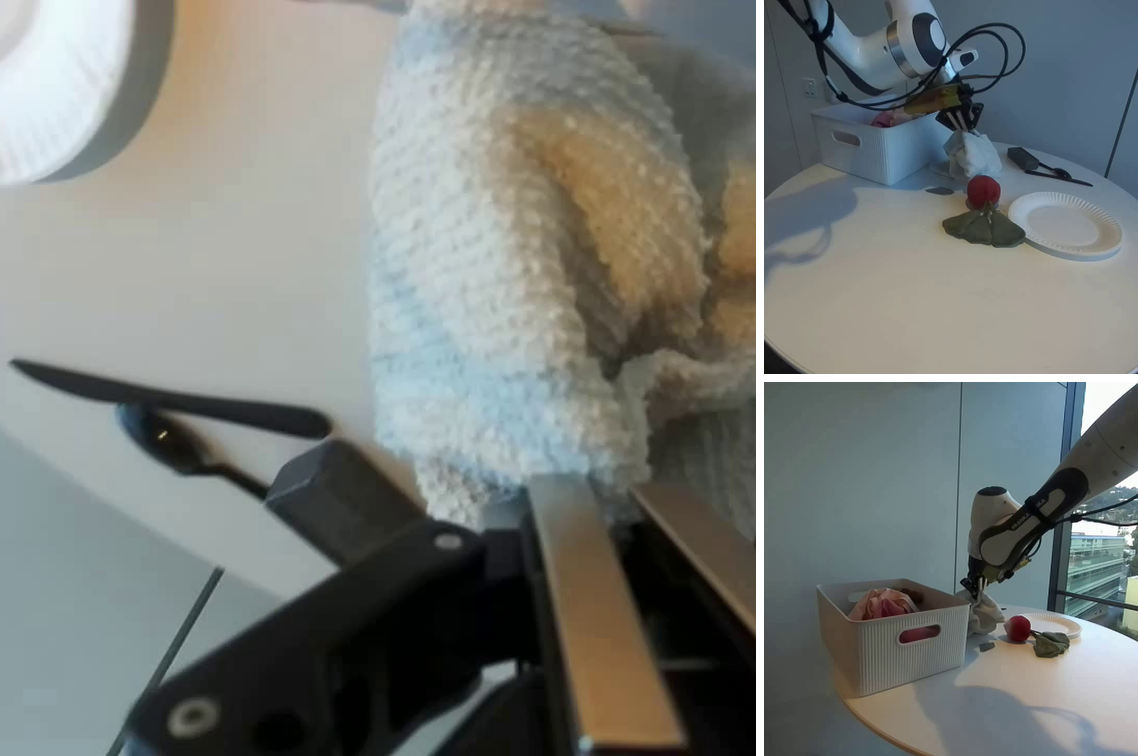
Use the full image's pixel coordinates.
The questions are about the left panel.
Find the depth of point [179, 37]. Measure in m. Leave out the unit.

0.267

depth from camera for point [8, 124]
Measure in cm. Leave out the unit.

30.7

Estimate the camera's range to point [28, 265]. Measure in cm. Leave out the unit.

38.1

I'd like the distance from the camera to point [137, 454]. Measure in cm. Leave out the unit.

46.4

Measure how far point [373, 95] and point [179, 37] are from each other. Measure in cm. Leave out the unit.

7.0

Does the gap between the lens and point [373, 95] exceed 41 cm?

No.

